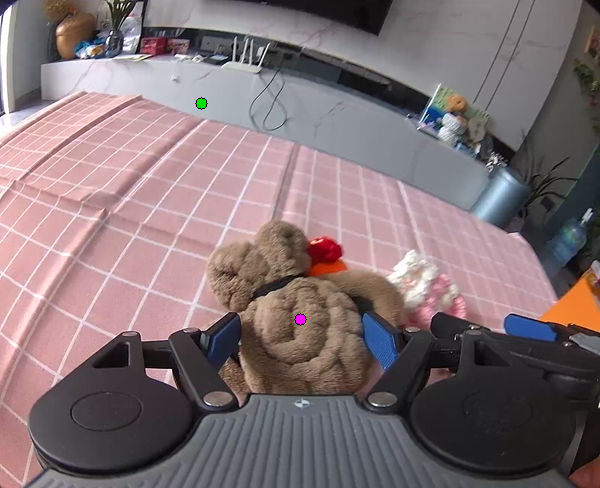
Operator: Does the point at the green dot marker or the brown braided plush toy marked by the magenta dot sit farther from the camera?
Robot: point at the green dot marker
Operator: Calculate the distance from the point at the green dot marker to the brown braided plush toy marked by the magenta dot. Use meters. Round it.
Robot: 1.49
